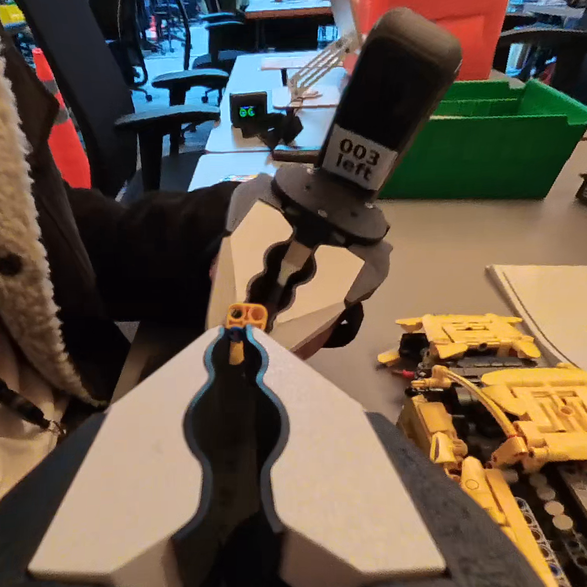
Seen from the camera, of the spot at pixel (291, 41) and the spot at pixel (519, 466) the further one is the spot at pixel (291, 41).
The spot at pixel (584, 349) and the spot at pixel (408, 500) differ in depth, and the closer of them is the spot at pixel (408, 500).
The distance from the camera to the spot at pixel (289, 464) comes out to 77 millimeters.
Between the spot at pixel (400, 22) and the spot at pixel (189, 486), the distance is 221 millimeters.
Out of the spot at pixel (400, 22) and the spot at pixel (189, 486), closest to the camera is the spot at pixel (189, 486).
